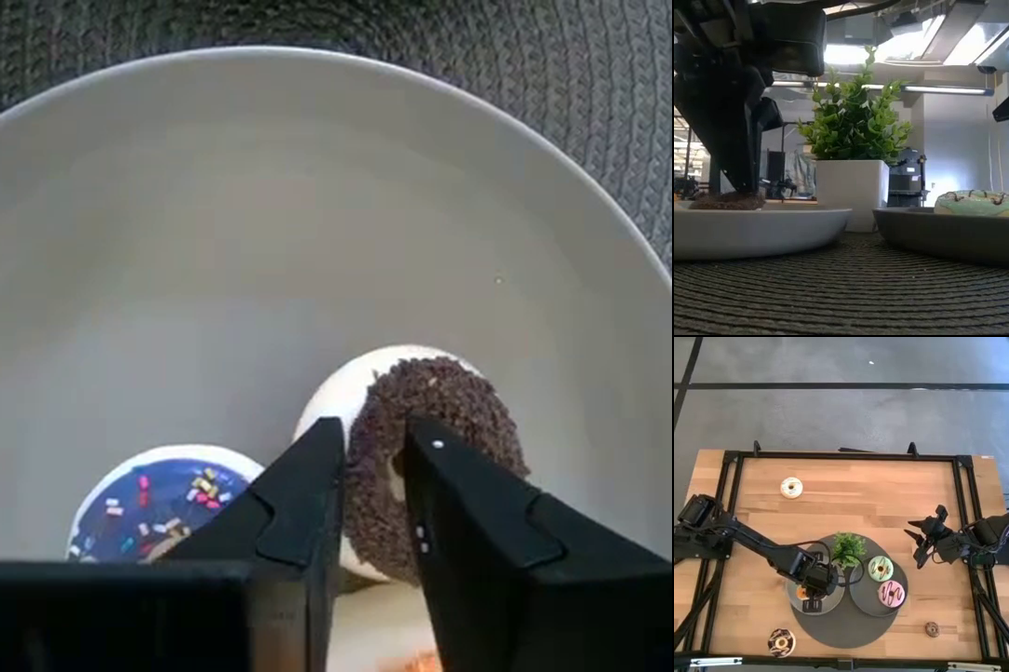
**Camera-to-chocolate donut seen at (461, 405) range in cm? Roughly is fine.**
11 cm.

**The chocolate donut seen at (461, 405) is to the right of the end effector, true? (yes/no)**
Yes.

